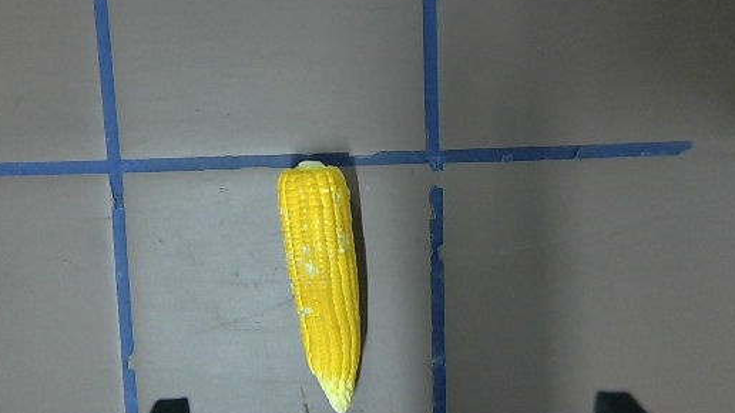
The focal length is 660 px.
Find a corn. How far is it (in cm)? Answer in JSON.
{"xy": [314, 197], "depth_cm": 44.9}
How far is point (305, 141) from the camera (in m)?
0.492
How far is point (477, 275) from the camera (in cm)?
49.8
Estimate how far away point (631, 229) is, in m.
0.488
